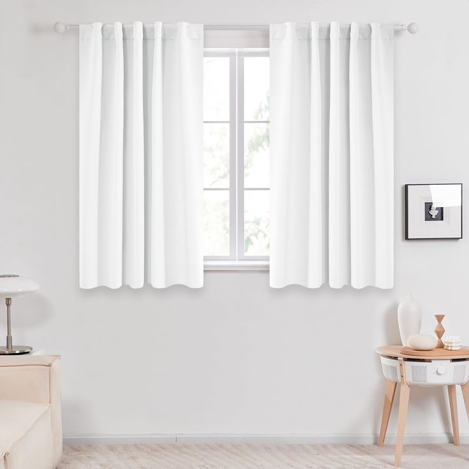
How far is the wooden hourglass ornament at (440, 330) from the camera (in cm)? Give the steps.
Opposite edges: (439, 314), (439, 347)
Real size: about 17.6 cm
Apparent size = 347 - 314 = 33 px
Focal length: about 540 px
Depth = focal length * real size / apparent size = 540 * 17.6 / 33 = 288.0 cm
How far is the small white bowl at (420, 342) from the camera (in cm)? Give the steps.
Opposite edges: (407, 341), (437, 343)
Real size: about 14.9 cm
Apparent size = sqrt((437 - 407)^2 + (343 - 341)^2) = 30 px
Depth = focal length * real size / apparent size = 540 * 14.9 / 30 = 268.2 cm
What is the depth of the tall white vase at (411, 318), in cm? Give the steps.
Opposite edges: (406, 296), (406, 346)
Real size: about 25.7 cm
Apparent size = 346 - 296 = 50 px
Depth = focal length * real size / apparent size = 540 * 25.7 / 50 = 277.6 cm
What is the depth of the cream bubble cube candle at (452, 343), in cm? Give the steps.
Opposite edges: (442, 341), (461, 341)
Real size: about 9.9 cm
Apparent size = 461 - 442 = 19 px
Depth = focal length * real size / apparent size = 540 * 9.9 / 19 = 281.4 cm
